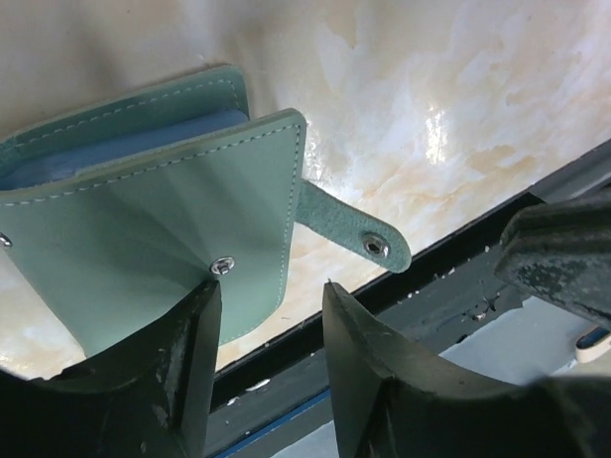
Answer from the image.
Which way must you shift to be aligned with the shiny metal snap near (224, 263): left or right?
I'd say left.
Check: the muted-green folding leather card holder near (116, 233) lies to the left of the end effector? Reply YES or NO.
YES.
